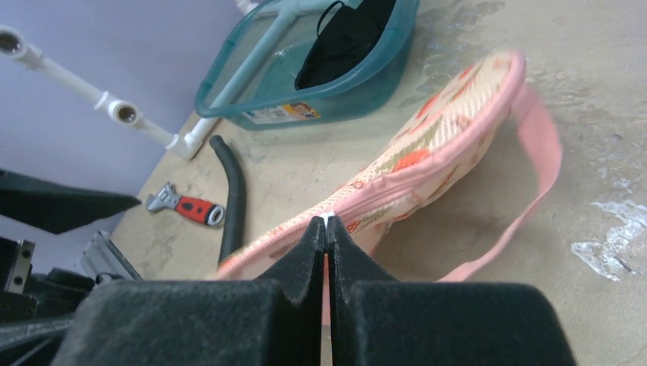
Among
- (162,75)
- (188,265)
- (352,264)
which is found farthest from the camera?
(162,75)

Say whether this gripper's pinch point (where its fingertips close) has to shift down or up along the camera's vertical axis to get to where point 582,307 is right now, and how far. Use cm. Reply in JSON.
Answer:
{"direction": "down", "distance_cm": 6.5}

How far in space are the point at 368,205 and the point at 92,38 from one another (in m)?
0.72

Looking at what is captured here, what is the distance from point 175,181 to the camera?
63.1 centimetres

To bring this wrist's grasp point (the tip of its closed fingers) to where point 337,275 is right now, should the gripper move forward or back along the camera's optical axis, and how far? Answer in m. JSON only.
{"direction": "back", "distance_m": 0.067}

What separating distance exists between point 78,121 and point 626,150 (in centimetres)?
81.8

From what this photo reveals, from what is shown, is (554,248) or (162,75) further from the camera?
(162,75)

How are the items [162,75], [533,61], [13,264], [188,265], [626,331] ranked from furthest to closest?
1. [162,75]
2. [188,265]
3. [533,61]
4. [13,264]
5. [626,331]

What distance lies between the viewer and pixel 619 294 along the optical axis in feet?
0.70

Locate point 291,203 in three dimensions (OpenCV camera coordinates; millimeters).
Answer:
(-50, 20, 426)

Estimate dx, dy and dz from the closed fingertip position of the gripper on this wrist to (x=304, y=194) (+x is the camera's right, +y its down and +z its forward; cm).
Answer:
(-3.0, -0.7, 26.9)

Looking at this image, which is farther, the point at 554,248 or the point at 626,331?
the point at 554,248

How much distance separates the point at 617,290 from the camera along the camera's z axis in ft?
0.71

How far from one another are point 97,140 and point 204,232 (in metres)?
0.36

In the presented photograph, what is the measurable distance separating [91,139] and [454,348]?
80.2 cm

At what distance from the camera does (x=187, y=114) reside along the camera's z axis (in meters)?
0.78

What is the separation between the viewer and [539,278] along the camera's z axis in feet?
0.79

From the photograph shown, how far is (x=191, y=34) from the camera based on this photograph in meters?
0.75

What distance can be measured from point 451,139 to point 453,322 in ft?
0.52

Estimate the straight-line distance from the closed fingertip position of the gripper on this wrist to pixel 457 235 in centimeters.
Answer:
18.3

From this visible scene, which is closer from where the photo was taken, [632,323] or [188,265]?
[632,323]

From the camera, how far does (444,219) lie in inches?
11.96

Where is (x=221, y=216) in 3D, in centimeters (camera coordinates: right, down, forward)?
(-15.7, 4.0, 48.0)

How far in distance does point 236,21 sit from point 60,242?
0.63 m

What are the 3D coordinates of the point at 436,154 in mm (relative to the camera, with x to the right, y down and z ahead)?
(56, -18, 174)

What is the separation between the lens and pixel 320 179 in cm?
41.6

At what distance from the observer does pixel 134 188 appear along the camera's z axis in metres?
0.73
